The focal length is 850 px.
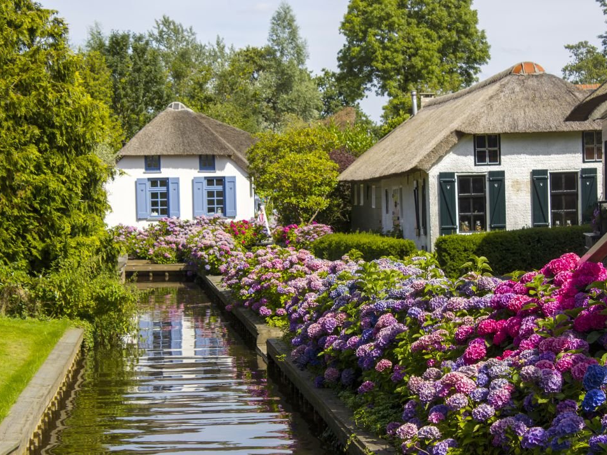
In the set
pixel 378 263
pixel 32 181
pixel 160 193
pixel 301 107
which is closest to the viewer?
pixel 378 263

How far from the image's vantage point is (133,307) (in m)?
15.4

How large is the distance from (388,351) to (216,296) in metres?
15.8

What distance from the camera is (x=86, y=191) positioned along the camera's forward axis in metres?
15.8

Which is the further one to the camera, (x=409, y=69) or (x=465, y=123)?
(x=409, y=69)

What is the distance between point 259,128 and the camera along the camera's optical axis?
62.0 metres

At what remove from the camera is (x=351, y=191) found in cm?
3966

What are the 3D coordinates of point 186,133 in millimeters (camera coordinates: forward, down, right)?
(41426, -4566, -5645)

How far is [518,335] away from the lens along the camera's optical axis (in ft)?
20.9

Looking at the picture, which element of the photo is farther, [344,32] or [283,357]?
[344,32]

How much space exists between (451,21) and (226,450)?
47.0 meters

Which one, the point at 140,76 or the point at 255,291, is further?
the point at 140,76

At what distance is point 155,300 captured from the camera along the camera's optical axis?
24060mm

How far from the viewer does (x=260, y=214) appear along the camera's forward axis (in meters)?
33.4

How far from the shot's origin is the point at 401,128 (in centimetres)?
3707

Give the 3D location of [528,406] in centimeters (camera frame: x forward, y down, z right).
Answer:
(552, 117, 146)

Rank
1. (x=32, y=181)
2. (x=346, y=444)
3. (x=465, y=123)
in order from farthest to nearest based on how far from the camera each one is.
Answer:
(x=465, y=123)
(x=32, y=181)
(x=346, y=444)

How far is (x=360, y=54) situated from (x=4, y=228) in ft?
129

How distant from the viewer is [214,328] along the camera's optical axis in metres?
18.1

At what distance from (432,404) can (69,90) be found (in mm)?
10646

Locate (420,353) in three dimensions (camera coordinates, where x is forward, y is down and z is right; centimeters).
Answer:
(725, 107, 100)

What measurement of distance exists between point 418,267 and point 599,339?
4.93 meters

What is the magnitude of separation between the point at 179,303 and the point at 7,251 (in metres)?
8.50
